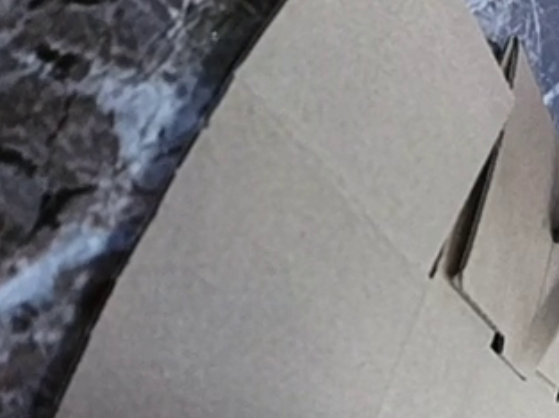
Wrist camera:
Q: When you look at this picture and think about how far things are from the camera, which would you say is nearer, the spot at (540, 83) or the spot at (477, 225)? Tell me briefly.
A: I'd say the spot at (477, 225).
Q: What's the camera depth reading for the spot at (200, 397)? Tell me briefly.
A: The camera is 7 cm from the spot at (200, 397).
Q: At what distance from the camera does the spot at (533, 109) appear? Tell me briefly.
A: 14 cm.
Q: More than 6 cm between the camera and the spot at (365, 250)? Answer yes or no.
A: yes
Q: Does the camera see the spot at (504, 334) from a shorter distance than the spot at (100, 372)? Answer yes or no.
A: no
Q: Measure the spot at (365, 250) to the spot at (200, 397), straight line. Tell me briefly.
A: It comes to 4 cm.
